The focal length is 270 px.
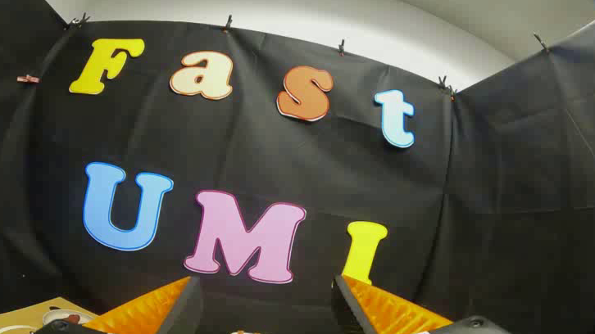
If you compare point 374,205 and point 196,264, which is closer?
point 196,264

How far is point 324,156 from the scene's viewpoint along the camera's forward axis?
933 millimetres

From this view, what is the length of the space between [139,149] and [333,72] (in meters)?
0.822

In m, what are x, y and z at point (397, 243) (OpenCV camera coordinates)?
(0.381, 0.324, 0.920)

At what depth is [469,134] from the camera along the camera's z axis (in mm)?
1053

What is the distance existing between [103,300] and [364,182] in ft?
3.456

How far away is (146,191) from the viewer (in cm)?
75.0

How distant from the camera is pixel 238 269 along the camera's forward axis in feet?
2.485

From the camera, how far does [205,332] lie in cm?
67.2

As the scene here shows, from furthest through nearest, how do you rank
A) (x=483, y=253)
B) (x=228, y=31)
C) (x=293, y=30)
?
(x=293, y=30)
(x=228, y=31)
(x=483, y=253)

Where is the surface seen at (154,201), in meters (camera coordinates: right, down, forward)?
(-0.445, 0.125, 0.749)

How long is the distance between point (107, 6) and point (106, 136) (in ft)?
4.183

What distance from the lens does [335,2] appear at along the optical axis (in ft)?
4.426

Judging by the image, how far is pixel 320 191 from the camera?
2.938ft

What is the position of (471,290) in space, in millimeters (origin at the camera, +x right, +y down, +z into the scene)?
(681, 525, 757)

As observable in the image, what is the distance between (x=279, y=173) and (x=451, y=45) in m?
1.662

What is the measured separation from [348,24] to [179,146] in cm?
118.3

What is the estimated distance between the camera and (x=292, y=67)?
39.44 inches

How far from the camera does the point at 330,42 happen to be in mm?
1215

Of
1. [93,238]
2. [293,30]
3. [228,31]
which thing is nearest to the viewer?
[93,238]

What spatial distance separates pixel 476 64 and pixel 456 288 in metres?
1.724

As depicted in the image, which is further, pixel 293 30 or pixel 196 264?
pixel 293 30

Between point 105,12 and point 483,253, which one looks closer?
point 483,253
